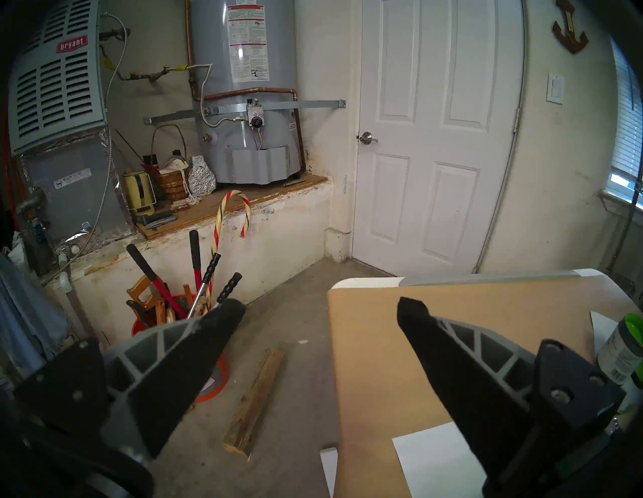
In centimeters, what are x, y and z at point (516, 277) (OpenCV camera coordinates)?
(34.7, 5.2, 39.5)

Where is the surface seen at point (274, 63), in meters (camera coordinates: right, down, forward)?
(-0.241, -0.973, 1.184)

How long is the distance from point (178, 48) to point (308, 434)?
2.12 m

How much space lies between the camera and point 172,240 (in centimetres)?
98.3

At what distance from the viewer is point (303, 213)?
5.104ft

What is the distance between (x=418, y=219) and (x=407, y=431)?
1318mm

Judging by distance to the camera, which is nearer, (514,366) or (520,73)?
(514,366)

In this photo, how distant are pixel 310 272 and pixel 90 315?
125.9 cm

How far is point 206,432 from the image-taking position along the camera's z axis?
82.4 cm

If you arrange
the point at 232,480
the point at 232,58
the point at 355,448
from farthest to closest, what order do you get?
1. the point at 232,58
2. the point at 232,480
3. the point at 355,448

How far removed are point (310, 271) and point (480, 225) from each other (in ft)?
3.57

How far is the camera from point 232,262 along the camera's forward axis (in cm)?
126.5

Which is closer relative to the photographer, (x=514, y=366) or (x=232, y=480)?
(x=514, y=366)

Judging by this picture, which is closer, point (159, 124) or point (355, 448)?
point (355, 448)

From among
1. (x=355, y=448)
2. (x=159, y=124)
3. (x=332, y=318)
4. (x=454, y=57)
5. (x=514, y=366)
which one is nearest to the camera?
(x=514, y=366)

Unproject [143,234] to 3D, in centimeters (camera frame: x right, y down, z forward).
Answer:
(-75.1, -5.9, 96.0)

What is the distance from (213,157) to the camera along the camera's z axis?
1349 millimetres

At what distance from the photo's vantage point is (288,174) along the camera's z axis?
1.49 m

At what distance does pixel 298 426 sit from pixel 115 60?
2.03 metres

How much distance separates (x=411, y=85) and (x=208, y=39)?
1.04m

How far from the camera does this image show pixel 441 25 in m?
0.90

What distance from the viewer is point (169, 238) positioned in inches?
38.19

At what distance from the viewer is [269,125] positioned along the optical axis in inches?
49.83
